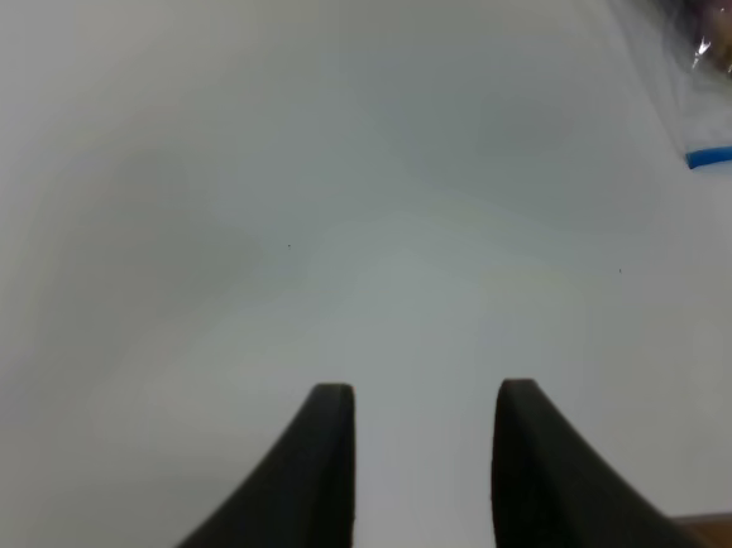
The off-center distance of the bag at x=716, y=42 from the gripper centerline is 18.8 cm right.
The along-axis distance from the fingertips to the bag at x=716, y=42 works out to 38.3 cm.
